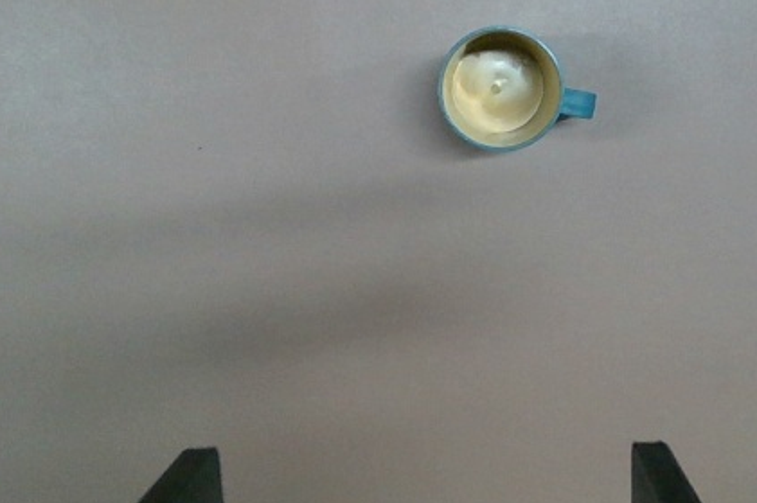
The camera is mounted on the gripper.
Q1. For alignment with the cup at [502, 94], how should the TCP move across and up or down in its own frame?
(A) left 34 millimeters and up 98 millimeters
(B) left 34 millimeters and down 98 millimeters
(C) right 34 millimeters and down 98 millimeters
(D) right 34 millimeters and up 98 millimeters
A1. D

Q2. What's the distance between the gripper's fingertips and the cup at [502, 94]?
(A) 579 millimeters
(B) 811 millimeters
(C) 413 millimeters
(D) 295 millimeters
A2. C

